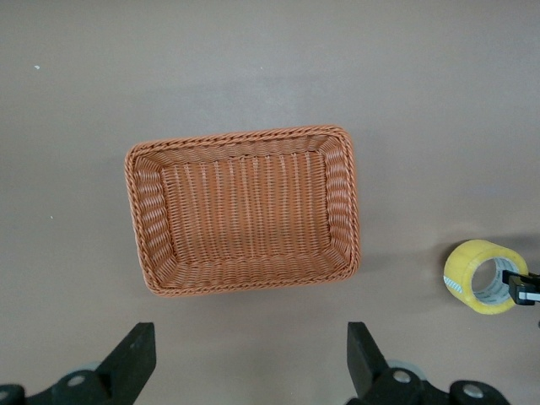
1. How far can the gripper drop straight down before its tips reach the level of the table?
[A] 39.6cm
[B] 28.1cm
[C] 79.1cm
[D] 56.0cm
[A] 39.6cm
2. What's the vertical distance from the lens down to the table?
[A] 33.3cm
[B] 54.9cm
[B] 54.9cm
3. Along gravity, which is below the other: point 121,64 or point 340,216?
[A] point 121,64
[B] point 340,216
[A] point 121,64
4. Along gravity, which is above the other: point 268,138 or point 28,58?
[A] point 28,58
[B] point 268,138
[B] point 268,138
